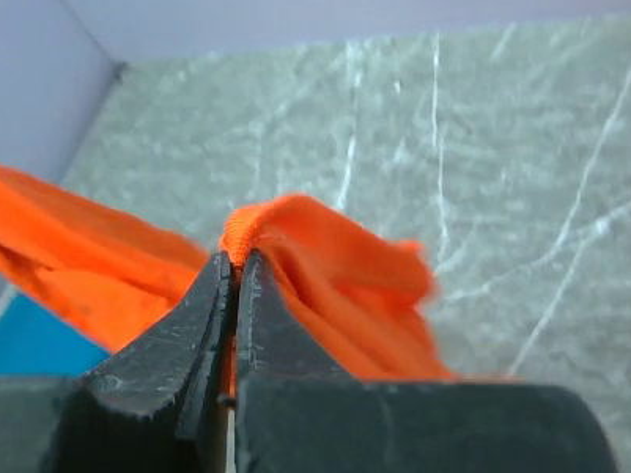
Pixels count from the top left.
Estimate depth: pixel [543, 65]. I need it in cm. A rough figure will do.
70 centimetres

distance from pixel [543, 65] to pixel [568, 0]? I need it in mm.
79 millimetres

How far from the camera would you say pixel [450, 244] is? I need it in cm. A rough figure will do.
63 centimetres

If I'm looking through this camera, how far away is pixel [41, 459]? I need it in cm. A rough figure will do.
3 centimetres

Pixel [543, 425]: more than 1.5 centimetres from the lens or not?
Yep

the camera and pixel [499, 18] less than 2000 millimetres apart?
Yep

